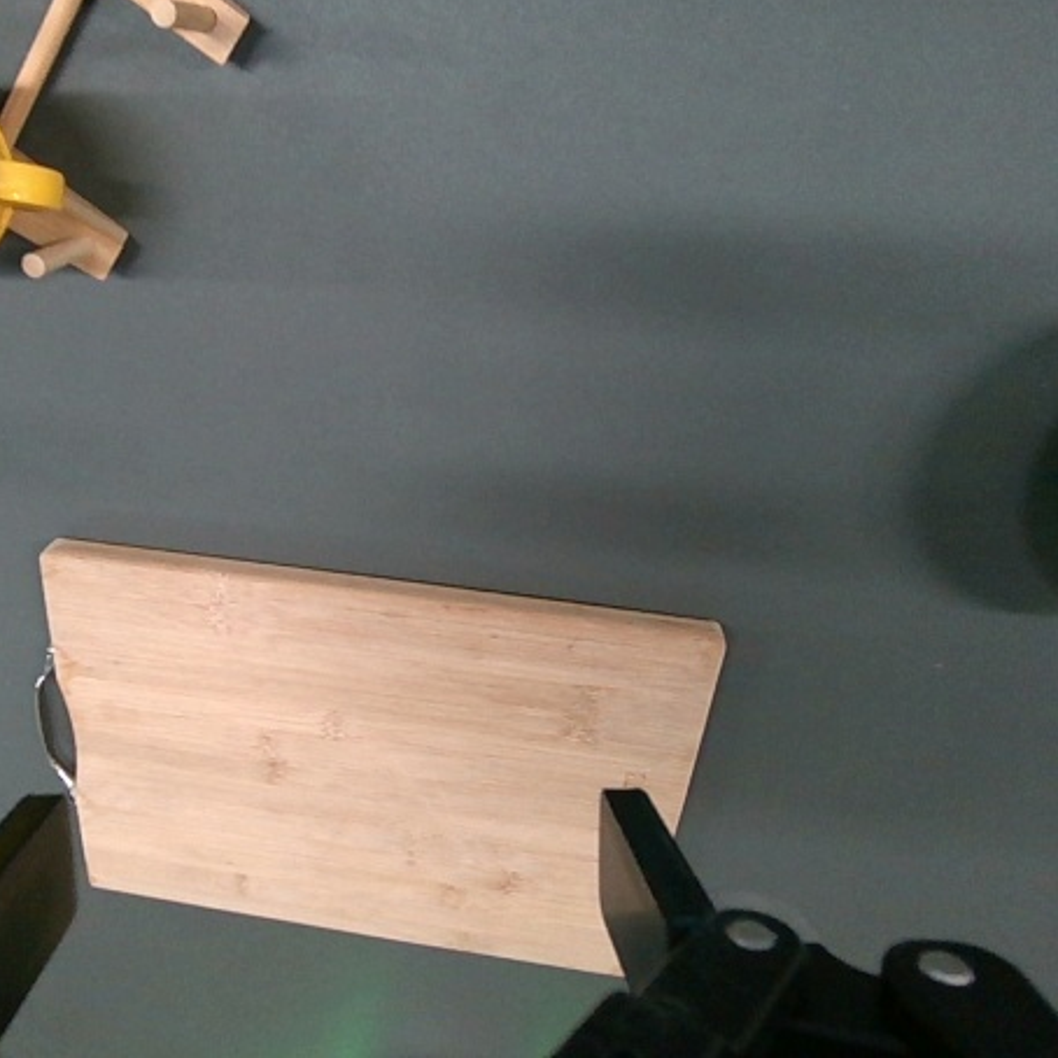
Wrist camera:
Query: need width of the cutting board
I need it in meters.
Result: roughly 0.326 m
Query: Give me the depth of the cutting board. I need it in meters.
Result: roughly 0.472 m
